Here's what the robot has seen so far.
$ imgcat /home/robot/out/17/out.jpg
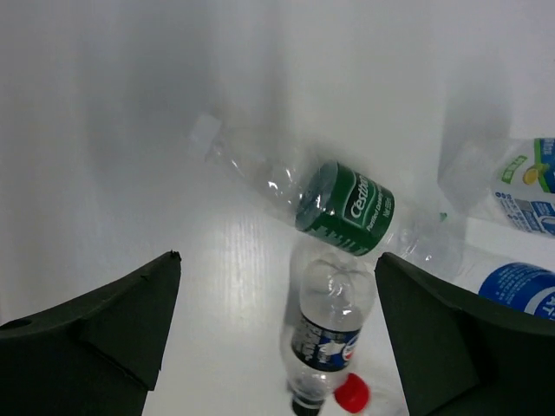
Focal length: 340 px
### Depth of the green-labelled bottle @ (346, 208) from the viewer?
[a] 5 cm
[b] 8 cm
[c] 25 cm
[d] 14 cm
c

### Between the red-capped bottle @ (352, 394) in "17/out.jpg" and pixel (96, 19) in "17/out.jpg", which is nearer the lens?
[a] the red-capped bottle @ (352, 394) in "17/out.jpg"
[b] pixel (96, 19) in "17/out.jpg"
b

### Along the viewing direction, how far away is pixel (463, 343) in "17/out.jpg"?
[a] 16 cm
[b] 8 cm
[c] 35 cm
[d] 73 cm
b

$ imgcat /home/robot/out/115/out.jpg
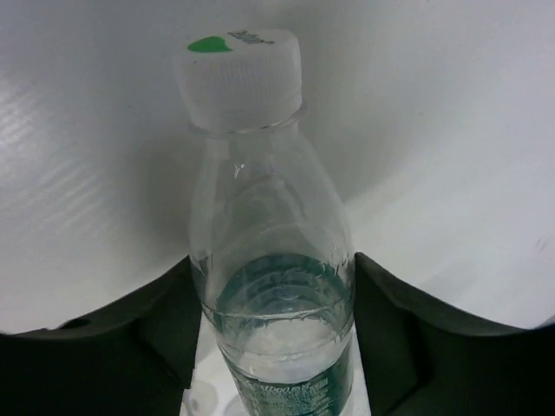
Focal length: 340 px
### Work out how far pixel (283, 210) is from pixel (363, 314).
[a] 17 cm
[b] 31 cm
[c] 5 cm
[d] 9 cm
c

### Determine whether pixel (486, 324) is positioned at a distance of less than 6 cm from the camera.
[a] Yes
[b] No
b

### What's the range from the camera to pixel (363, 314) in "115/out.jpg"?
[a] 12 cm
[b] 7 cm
a

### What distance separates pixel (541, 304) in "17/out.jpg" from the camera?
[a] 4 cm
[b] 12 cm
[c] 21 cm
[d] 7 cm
c

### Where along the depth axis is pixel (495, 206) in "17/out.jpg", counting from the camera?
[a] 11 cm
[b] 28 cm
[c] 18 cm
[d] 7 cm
b

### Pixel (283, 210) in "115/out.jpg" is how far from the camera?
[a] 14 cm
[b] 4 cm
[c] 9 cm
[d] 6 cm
a

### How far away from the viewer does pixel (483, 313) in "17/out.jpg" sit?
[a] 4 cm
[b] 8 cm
b

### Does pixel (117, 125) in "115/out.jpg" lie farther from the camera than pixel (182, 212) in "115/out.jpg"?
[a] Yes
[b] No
b

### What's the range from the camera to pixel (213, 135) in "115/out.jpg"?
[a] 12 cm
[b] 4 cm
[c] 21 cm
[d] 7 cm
a

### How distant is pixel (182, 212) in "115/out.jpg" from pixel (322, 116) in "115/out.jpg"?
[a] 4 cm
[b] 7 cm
b

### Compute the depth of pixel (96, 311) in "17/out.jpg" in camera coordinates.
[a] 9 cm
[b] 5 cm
a

